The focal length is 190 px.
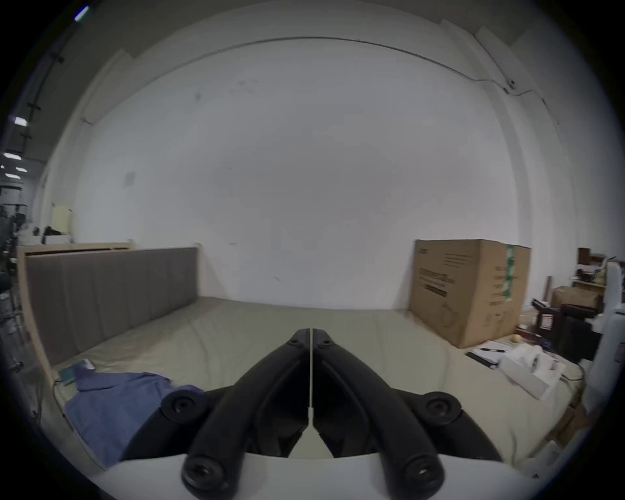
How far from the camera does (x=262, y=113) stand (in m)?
1.143

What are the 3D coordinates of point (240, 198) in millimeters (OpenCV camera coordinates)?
(-495, -357, 1174)

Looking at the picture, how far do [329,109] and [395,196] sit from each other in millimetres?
823

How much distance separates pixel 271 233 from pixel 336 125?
0.904 meters

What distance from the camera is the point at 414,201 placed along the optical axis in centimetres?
114.3

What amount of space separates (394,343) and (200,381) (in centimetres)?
75.5

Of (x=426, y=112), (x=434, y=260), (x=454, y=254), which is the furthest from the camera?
(x=426, y=112)

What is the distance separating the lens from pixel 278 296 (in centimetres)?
118.8

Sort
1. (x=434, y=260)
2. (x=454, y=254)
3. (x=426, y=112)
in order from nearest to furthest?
(x=454, y=254), (x=434, y=260), (x=426, y=112)

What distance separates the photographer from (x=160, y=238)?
117.4 centimetres

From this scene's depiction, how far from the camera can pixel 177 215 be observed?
1.171 metres

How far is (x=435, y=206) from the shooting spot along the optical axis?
3.735 ft

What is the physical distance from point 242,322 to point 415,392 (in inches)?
31.66

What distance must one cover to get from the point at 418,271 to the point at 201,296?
5.001ft

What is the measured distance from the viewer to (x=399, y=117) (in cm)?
109.7

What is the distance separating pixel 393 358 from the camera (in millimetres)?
589

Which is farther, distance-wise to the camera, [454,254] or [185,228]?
[185,228]

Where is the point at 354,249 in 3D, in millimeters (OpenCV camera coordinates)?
(270, -7, 1173)

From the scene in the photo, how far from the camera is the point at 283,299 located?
1188 millimetres

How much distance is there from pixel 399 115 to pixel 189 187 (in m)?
1.733

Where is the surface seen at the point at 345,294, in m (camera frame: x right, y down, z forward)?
(0.213, 0.284, 1.182)

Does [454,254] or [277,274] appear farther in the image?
[277,274]

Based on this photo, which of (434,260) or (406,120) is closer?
(434,260)
